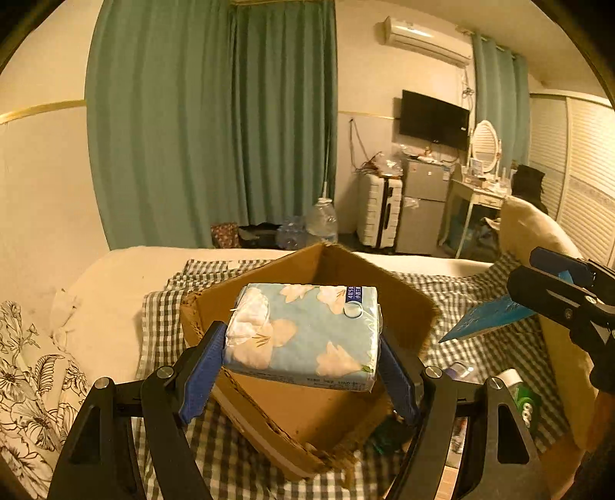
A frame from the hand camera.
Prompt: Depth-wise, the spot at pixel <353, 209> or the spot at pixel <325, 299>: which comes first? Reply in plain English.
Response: I'd say the spot at pixel <325, 299>.

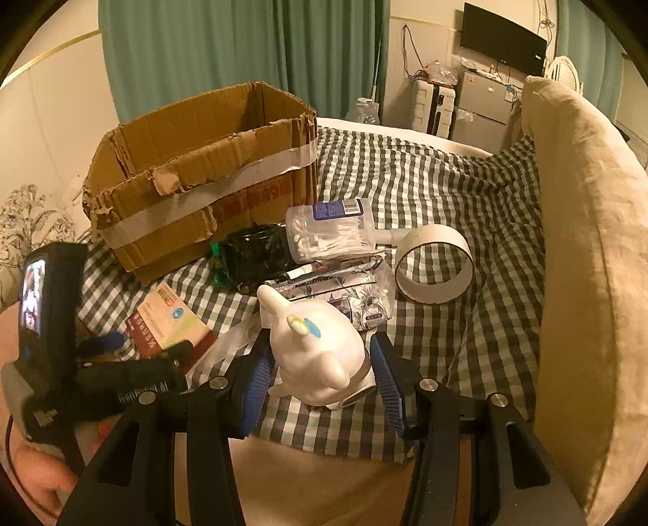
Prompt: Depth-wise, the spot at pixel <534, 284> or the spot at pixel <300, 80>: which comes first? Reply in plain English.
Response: I'd say the spot at pixel <534, 284>.

